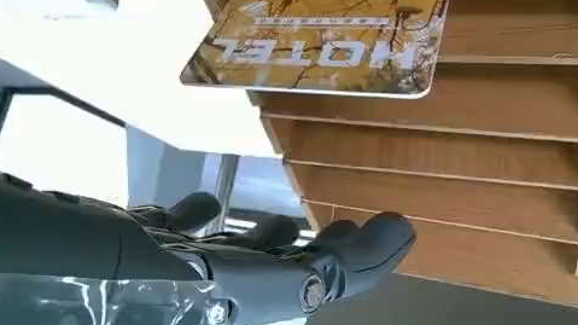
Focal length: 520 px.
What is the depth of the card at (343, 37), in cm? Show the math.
Actual span ≈ 5.3 cm
Edge pixels: (209, 32), (440, 41)
Span in pixels = √((440 − 209)² + (41 − 32)²) = 231 px
Distance from the camera = focal length × actual span / span in pixels = 520 × 5.3 / 231 = 11.9 cm
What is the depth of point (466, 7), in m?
0.138
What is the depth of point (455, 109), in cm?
15.2
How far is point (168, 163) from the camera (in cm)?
151.4
